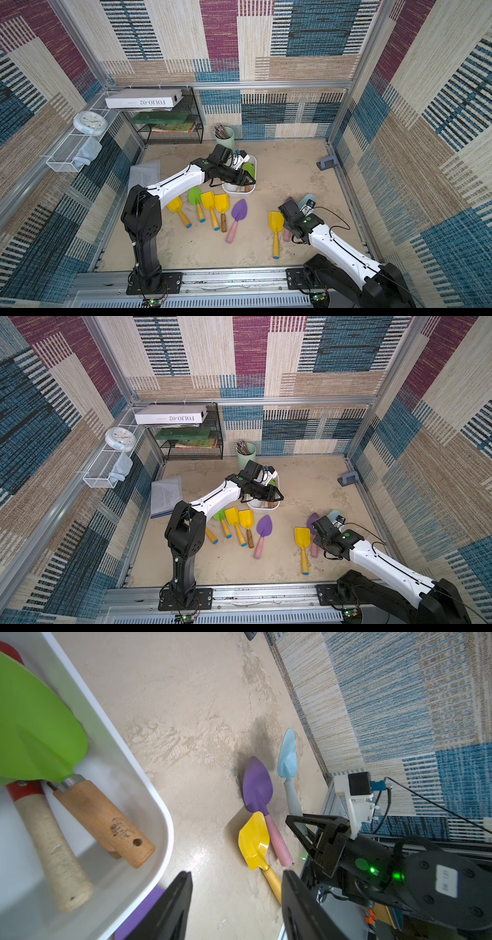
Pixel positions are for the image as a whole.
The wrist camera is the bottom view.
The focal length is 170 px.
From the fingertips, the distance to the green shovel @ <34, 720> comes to 19.6 cm.
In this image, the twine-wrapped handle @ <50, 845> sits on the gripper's left.
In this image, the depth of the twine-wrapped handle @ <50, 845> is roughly 13.1 cm.
